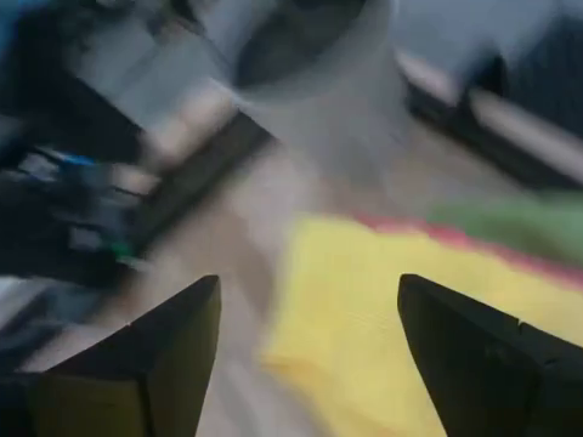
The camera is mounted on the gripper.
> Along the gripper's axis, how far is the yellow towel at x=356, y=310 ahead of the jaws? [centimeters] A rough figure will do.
6 centimeters
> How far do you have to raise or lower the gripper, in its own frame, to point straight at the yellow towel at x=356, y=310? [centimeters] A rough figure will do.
5 centimeters down
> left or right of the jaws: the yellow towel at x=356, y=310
right
